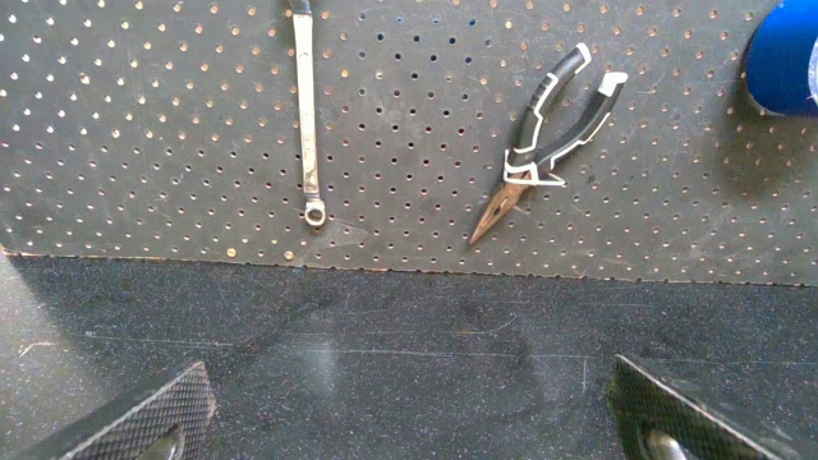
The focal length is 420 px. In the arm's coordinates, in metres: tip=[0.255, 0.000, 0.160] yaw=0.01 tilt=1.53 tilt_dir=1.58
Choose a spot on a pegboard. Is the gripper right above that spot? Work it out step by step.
Pegboard: at (151, 160)
Where the gripper would land: below the image
Gap right in the image: about -0.219 m
Gap up in the image: about 0.244 m
Image right, in the arm's axes = (cos(yaw), sin(yaw)) = (cos(0.01), sin(0.01)) = (1.000, 0.010)
Image up, in the arm's axes = (-sin(yaw), cos(yaw)) = (-0.010, 1.000)
Move = gap right * image right + gap up * image up = -0.219 * (1.000, 0.010) + 0.244 * (-0.010, 1.000) = (-0.221, 0.242) m
Goal = tip + move = (0.255, 0.000) + (-0.221, 0.242) = (0.034, 0.242) m
Length of the move = sqrt((-0.221)^2 + 0.242^2) = 0.328 m
Lined up (within 0.02 m)? 0.328 >= 0.02, so no
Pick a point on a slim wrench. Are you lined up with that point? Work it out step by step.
Slim wrench: at (308, 87)
Where the gripper would land: below the image
Gap right in the image: about -0.085 m
Gap up in the image: about 0.243 m
Image right, in the arm's axes = (cos(yaw), sin(yaw)) = (cos(0.01), sin(0.01)) = (1.000, 0.010)
Image up, in the arm's axes = (-sin(yaw), cos(yaw)) = (-0.010, 1.000)
Move = gap right * image right + gap up * image up = -0.085 * (1.000, 0.010) + 0.243 * (-0.010, 1.000) = (-0.087, 0.242) m
Goal = tip + move = (0.255, 0.000) + (-0.087, 0.242) = (0.168, 0.242) m
Length of the move = sqrt((-0.087)^2 + 0.242^2) = 0.257 m
Lined up (within 0.02 m)? 0.257 >= 0.02, so no
